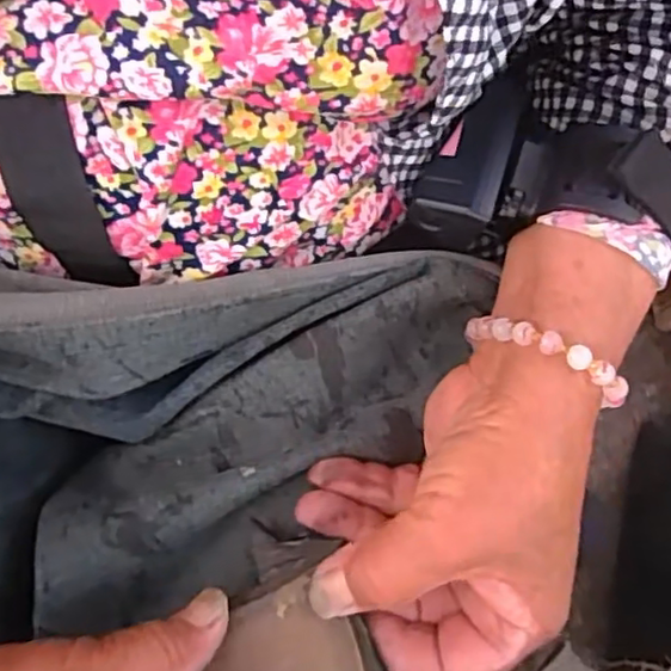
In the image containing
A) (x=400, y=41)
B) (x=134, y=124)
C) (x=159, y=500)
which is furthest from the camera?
(x=159, y=500)

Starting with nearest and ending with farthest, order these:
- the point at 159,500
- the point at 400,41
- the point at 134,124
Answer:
the point at 400,41 < the point at 134,124 < the point at 159,500

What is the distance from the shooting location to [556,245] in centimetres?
26.1

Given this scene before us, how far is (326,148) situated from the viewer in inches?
10.10

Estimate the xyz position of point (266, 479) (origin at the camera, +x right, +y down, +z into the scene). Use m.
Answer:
(-0.024, 0.050, 0.285)

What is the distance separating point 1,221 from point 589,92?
0.710ft

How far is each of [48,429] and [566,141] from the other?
246 mm

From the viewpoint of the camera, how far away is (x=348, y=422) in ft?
0.98

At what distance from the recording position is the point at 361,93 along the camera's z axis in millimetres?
223

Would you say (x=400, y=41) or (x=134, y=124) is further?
(x=134, y=124)

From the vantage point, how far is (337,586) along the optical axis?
259 millimetres

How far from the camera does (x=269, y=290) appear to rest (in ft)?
0.91

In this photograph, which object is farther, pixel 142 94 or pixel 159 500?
pixel 159 500

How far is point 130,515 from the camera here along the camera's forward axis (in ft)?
0.95

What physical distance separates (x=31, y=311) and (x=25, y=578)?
0.12 m

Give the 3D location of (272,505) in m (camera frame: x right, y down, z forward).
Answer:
(-0.023, 0.062, 0.296)

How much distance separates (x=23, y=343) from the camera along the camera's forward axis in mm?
268

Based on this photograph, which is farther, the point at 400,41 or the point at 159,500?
the point at 159,500

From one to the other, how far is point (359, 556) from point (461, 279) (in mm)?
107

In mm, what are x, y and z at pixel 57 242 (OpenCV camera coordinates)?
(-96, -34, 265)

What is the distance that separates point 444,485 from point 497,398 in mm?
34

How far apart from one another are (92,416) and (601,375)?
187mm

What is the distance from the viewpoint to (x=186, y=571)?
298 mm
